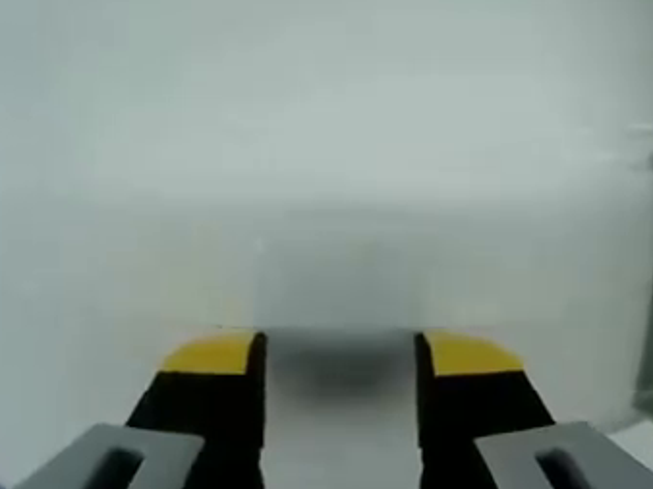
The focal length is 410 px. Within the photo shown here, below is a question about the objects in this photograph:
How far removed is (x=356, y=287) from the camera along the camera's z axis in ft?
0.423

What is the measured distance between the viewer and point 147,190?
12.8 centimetres

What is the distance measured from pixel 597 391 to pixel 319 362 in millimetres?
112

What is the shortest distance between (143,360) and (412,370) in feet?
0.306

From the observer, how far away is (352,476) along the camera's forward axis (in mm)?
139

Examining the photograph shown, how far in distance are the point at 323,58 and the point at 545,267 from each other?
10.2 cm

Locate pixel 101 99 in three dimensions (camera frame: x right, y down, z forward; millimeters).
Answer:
(-81, -48, 124)

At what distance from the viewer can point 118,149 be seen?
0.126 meters

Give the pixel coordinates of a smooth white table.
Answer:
(275, 41)

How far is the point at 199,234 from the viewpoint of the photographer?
0.129 metres

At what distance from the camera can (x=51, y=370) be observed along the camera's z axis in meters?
0.139

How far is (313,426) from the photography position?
5.35 inches

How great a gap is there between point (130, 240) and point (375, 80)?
0.098 metres

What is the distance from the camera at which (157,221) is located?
129mm

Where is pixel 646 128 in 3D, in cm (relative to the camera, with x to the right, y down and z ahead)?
(12.4, -3.7, 11.9)
